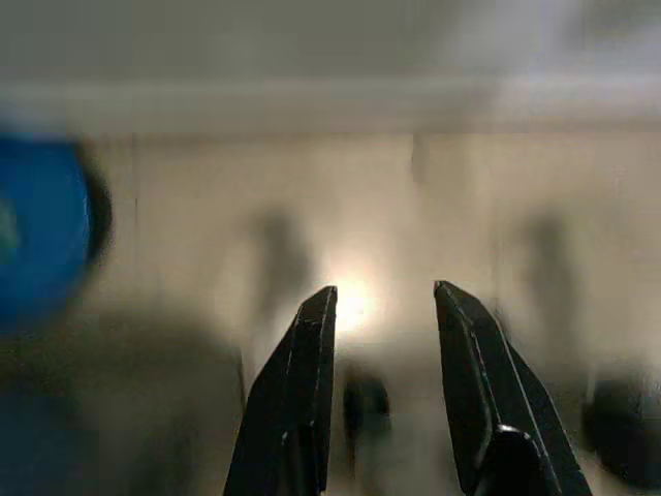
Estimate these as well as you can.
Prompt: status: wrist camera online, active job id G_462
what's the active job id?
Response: the active job id is G_462.

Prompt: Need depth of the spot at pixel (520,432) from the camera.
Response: 6.6 centimeters

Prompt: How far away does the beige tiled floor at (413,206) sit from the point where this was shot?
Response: 68.8 centimeters

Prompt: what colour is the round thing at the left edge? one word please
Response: blue

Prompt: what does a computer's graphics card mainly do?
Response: renders images for the display

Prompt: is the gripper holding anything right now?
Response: no, nothing

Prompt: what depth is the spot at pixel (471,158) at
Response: 70.5 centimeters

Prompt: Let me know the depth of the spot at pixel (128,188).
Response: 67.4 centimeters

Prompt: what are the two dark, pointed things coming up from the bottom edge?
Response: they're the gripper's two fingers.

